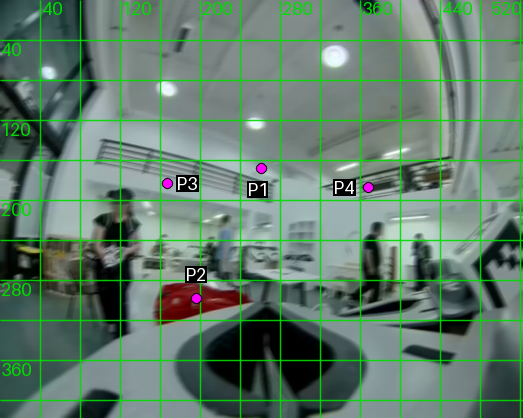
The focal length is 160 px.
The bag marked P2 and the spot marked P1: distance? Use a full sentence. The vector from the bag marked P2 to the spot marked P1 has a length of 5.98 m.
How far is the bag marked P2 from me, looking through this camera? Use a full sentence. The estimated depth of the bag marked P2 from the camera is 0.54 m.
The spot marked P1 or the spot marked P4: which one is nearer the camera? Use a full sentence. Between the spot marked P1 and the spot marked P4, the one that comes first in depth is the spot marked P4.
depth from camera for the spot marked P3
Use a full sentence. The distance between the lens and the spot marked P3 is 4.13 m.
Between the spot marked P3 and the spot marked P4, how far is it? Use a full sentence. As the crow flies, the spot marked P4 to the spot marked P3 is 6.33 m.
